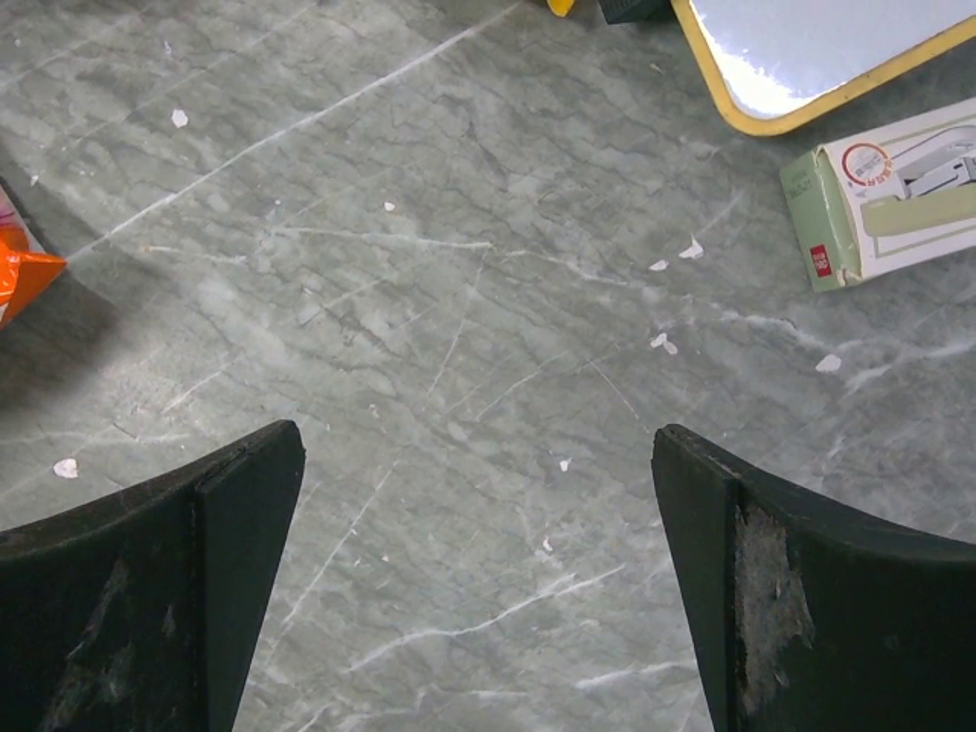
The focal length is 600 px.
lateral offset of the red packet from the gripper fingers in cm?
16.8 left

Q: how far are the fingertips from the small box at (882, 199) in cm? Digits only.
17.7

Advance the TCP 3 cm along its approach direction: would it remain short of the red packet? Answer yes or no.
Yes.

